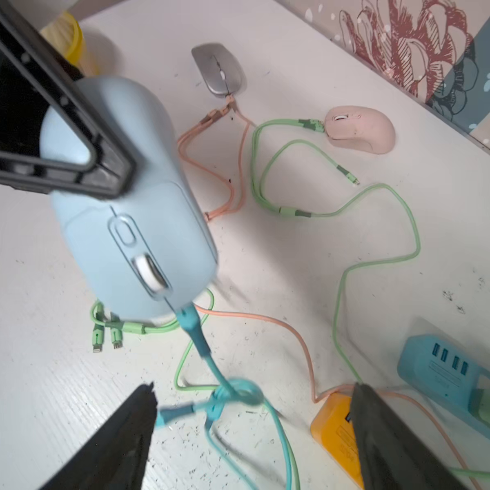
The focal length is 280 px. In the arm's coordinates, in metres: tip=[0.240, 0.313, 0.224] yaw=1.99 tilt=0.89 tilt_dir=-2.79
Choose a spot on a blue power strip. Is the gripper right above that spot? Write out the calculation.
Blue power strip: at (439, 370)
Spot straight below the gripper: (237, 383)
Error right in the image ≈ 0.204 m
Error up in the image ≈ 0.014 m
Image right, in the arm's axes = (cos(yaw), sin(yaw)) = (cos(1.99), sin(1.99)) = (-0.407, 0.913)
Image up, in the arm's axes = (-sin(yaw), cos(yaw)) = (-0.913, -0.407)
Move = error right * image right + error up * image up = 0.204 * (-0.407, 0.913) + 0.014 * (-0.913, -0.407) = (-0.096, 0.181) m
Target = tip + move = (0.240, 0.313) + (-0.096, 0.181) = (0.144, 0.494) m
Distance to move = sqrt((-0.096)^2 + 0.181^2) = 0.205 m
Lined up (within 0.02 m)? 0.205 >= 0.02, so no
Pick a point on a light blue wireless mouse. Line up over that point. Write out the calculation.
Light blue wireless mouse: at (139, 239)
Spot straight below the gripper: (237, 383)
Error right in the image ≈ -0.048 m
Error up in the image ≈ 0.053 m
Image right, in the arm's axes = (cos(yaw), sin(yaw)) = (cos(1.99), sin(1.99)) = (-0.407, 0.913)
Image up, in the arm's axes = (-sin(yaw), cos(yaw)) = (-0.913, -0.407)
Move = error right * image right + error up * image up = -0.048 * (-0.407, 0.913) + 0.053 * (-0.913, -0.407) = (-0.029, -0.065) m
Target = tip + move = (0.240, 0.313) + (-0.029, -0.065) = (0.211, 0.248) m
Distance to move = sqrt((-0.029)^2 + (-0.065)^2) = 0.071 m
Lined up to begin with (within 0.02 m)? 0.071 >= 0.02, so no
